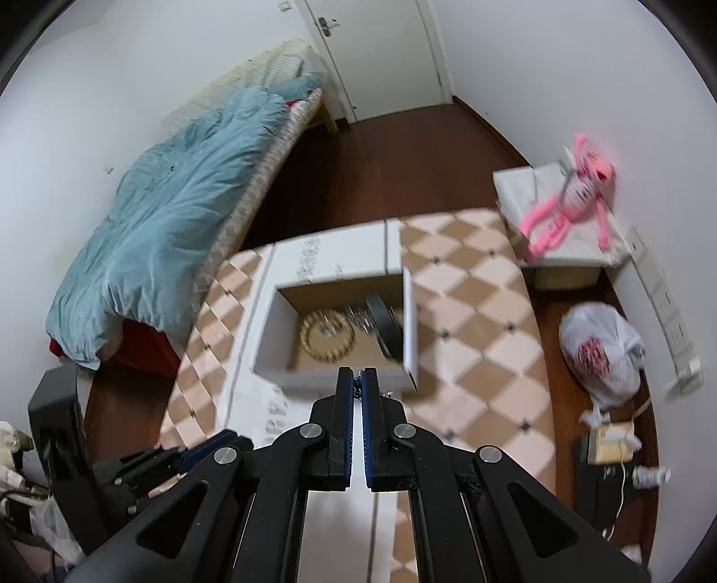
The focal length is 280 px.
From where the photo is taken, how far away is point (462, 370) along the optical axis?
0.952 feet

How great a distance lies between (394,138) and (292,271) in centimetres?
161.0

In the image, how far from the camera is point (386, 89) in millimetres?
1752

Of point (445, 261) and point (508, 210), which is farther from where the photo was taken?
point (508, 210)

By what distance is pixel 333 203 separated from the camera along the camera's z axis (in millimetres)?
1350

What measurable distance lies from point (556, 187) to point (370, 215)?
800mm

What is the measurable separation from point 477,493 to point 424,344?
274 millimetres

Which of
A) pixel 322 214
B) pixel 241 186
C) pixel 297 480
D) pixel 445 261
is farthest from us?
pixel 322 214

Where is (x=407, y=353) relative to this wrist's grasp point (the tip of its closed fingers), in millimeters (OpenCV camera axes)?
(45, 7, 119)

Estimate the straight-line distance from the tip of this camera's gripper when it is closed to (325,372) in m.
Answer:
0.144

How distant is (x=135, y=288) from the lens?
1.430ft

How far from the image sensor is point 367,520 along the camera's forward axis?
0.746ft

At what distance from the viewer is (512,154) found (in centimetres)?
112.5

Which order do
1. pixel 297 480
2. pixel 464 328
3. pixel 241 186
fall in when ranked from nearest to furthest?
pixel 297 480 → pixel 464 328 → pixel 241 186

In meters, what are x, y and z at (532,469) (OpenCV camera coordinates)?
(0.178, 0.167, 0.202)

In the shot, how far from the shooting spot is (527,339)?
0.918 ft

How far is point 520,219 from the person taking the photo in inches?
26.85

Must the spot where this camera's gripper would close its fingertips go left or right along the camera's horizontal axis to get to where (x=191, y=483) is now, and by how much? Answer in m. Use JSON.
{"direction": "left", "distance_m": 0.042}

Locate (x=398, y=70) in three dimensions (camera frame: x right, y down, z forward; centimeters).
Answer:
(33.0, -186.4, 158.6)

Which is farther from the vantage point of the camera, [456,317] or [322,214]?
[322,214]

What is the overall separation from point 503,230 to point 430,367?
0.249m

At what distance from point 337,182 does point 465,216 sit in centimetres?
121.7

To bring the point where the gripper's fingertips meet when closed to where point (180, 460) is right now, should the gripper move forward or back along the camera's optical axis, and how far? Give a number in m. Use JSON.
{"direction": "forward", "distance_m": 0.023}

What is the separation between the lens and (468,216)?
1.362 ft

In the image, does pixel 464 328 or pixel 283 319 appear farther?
pixel 283 319

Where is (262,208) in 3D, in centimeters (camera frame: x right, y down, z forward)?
(-58.4, -59.8, 157.5)

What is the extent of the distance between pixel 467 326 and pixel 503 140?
4.685ft
